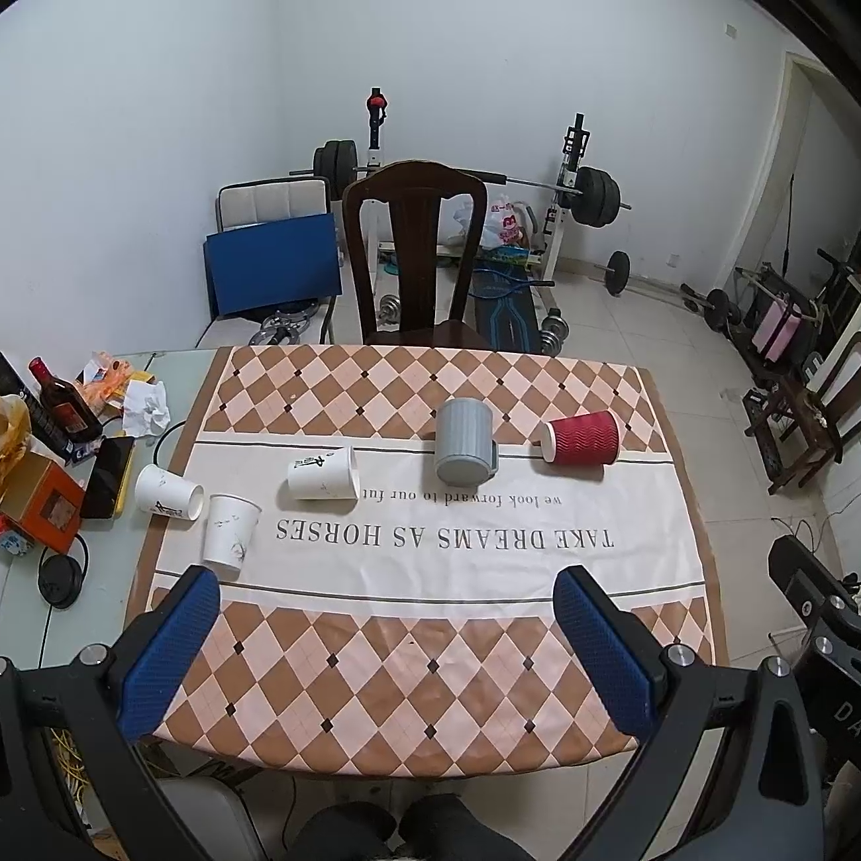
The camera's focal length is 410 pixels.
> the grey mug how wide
Measured across, the grey mug comes to 3.1 inches.
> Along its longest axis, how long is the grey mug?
Based on the photo, the length of the grey mug is estimated at 4.6 inches.
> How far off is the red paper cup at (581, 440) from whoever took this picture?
The depth of the red paper cup at (581, 440) is 20.7 inches.
